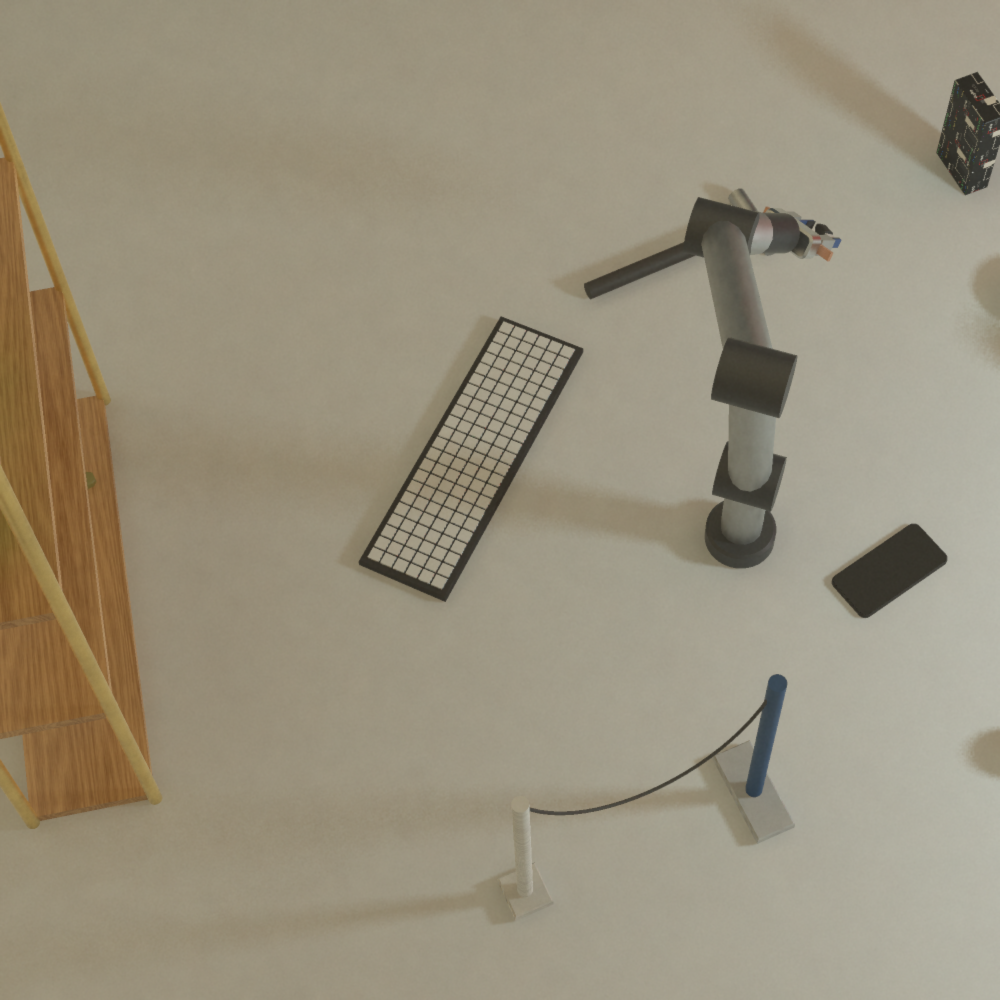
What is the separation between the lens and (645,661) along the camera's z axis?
267.1cm

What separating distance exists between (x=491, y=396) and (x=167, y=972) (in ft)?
2.94

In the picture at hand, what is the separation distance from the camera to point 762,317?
232.4 centimetres

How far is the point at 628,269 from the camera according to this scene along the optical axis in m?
2.94

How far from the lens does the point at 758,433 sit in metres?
2.35

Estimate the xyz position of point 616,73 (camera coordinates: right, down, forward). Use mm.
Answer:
(179, -654, 3145)

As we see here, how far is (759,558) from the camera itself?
8.906 feet

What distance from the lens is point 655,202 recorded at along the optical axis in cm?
302.6

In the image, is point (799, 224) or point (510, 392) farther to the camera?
point (510, 392)

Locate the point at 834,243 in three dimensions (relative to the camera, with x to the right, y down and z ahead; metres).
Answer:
(0.437, -0.335, 2.679)

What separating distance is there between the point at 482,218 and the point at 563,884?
1.02 meters

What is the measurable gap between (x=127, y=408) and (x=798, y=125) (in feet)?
3.56

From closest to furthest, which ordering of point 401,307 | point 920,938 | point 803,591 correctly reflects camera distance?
point 920,938, point 803,591, point 401,307

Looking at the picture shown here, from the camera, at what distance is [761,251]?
8.484ft

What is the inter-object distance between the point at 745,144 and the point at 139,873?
139.1cm

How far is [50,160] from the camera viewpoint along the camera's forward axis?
3.10 metres

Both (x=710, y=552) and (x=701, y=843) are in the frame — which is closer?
(x=701, y=843)
